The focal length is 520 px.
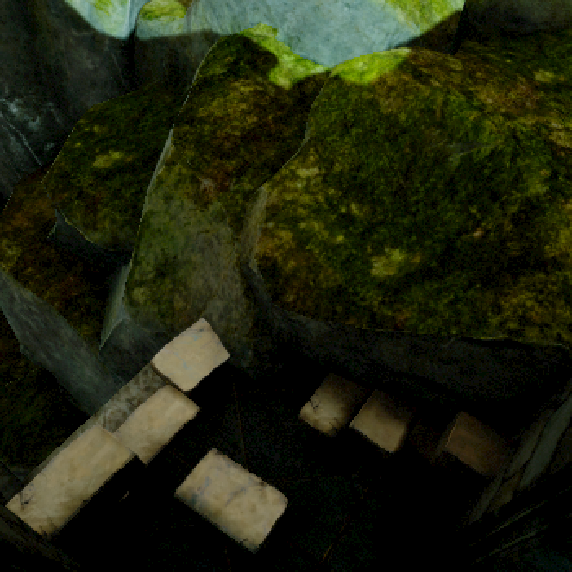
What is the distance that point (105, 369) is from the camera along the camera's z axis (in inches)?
203

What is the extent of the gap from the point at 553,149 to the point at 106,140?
391 cm

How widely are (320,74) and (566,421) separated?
3.64 metres

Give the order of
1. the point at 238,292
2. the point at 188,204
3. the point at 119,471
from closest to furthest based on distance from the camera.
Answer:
the point at 119,471 → the point at 238,292 → the point at 188,204

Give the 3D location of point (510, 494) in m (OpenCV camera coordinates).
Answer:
(1.10, 1.02, 2.40)

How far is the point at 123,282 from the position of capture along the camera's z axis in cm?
489

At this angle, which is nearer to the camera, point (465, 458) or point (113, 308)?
point (465, 458)

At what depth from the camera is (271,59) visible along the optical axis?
4682 mm

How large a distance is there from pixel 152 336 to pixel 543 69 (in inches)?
169

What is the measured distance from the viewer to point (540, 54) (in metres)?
4.94

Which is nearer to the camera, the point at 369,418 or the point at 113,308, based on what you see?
the point at 369,418

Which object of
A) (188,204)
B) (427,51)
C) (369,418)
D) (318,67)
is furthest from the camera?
(318,67)

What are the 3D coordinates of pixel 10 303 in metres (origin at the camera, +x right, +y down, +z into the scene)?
(-2.73, 0.19, 5.75)

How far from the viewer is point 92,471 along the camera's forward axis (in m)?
2.96

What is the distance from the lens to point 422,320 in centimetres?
298

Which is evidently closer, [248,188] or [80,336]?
[248,188]

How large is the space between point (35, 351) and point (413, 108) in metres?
4.68

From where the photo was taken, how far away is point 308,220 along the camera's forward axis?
353 cm

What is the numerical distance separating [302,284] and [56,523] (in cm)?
182

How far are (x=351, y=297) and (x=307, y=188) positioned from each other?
2.90 ft

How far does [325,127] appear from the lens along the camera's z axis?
148 inches

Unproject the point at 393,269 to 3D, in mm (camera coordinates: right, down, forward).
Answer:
(706, -105, 3316)

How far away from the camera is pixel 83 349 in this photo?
206 inches
